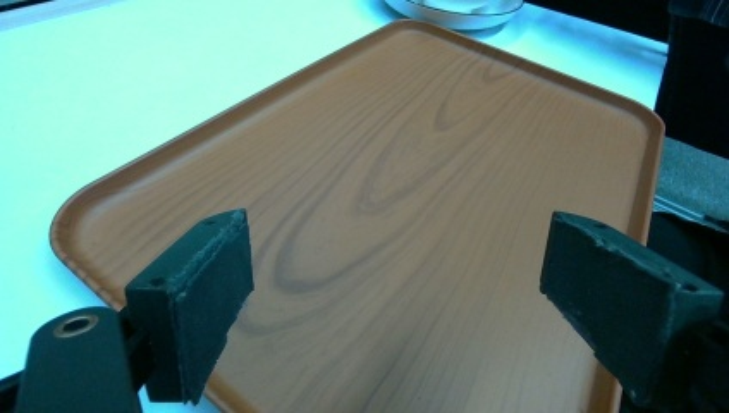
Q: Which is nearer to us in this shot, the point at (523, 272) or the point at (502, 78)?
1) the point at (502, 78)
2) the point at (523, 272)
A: 2
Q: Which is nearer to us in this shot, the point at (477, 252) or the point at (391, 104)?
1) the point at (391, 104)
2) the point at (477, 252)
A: 2
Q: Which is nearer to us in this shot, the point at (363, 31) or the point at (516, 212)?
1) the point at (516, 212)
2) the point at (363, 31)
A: 1
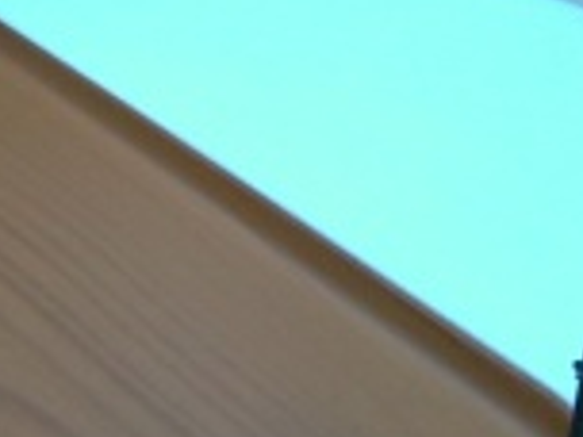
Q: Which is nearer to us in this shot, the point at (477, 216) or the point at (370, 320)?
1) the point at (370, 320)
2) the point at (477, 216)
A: 1
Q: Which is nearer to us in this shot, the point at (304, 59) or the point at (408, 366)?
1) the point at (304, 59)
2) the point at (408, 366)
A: 2
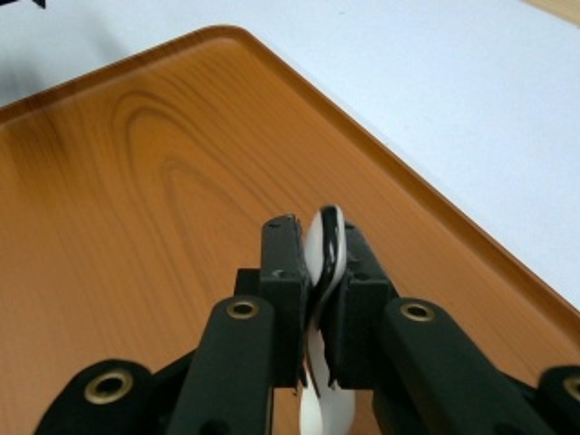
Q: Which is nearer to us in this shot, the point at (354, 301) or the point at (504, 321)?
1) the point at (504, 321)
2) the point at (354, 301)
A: 2
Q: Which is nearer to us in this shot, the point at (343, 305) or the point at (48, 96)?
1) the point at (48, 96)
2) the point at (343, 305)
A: 2
